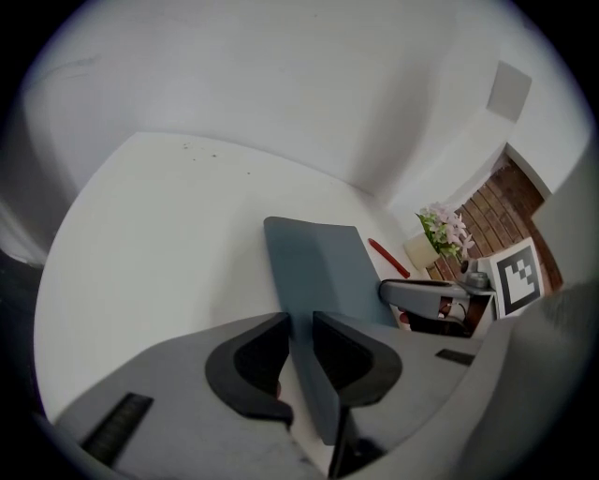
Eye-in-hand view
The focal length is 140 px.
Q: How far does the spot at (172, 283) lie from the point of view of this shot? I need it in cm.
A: Roughly 8.1 cm from the viewpoint.
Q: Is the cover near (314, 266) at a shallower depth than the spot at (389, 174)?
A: yes
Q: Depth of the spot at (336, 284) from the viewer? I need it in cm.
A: 15.7 cm, roughly.
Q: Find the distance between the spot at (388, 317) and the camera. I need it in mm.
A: Looks like 161 mm.
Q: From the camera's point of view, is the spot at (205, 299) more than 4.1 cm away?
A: yes
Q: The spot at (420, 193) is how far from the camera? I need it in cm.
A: Its depth is about 52.0 cm.
